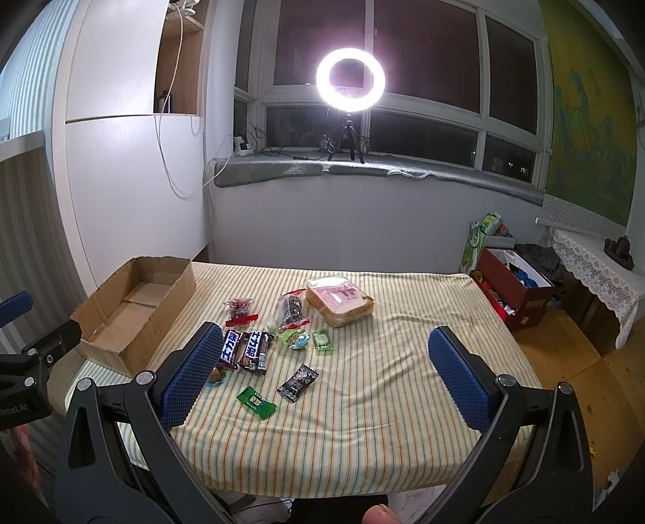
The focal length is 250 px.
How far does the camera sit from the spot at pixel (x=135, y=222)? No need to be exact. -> About 0.50 m.
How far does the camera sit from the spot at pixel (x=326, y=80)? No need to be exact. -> About 0.75 m.
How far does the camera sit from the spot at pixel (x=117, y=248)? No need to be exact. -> About 0.44 m.
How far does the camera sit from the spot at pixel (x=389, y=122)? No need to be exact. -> About 1.42 m.
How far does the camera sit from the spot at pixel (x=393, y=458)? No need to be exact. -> About 0.19 m.
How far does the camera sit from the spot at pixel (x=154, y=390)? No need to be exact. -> About 0.06 m.
